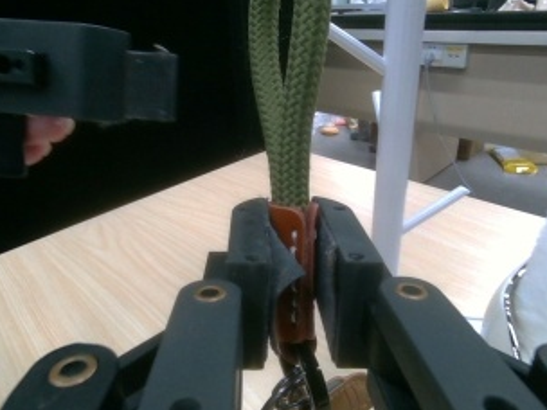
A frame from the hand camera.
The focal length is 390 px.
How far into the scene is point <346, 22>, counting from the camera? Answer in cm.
I'd estimate 147.1 cm.

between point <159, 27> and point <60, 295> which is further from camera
Point <159, 27> is deeper.

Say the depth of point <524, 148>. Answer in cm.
Its depth is about 134.2 cm.

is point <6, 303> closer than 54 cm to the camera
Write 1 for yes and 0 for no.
1

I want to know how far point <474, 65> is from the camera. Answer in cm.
Roughly 134.2 cm from the viewpoint.

